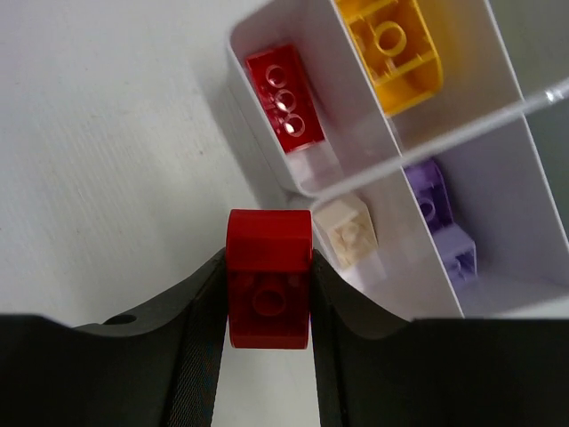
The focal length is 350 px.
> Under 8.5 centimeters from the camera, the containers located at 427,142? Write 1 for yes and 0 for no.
0
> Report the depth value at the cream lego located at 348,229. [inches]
9.1 inches
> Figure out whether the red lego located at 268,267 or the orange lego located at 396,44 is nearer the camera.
the red lego
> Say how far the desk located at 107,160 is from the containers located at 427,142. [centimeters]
19.5 centimeters
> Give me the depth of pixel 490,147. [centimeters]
17.3 centimeters
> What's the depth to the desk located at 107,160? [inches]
9.0 inches
